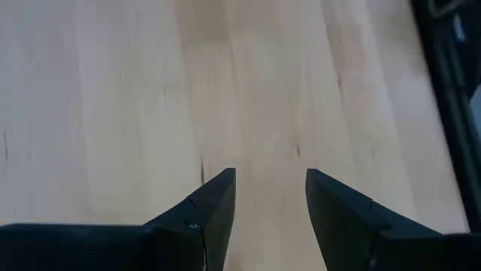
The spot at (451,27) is 2.1cm above the table.
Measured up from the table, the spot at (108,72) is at 0.0cm.
